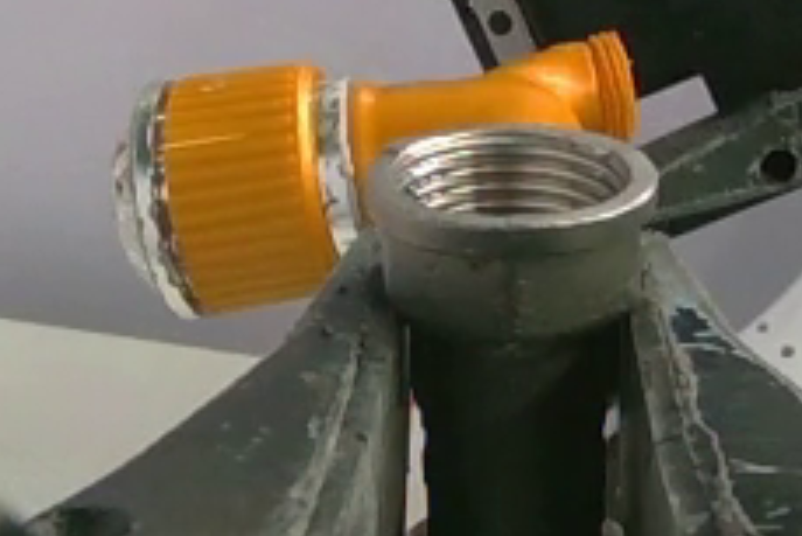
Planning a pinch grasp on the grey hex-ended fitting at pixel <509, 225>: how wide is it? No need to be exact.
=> 2 centimeters
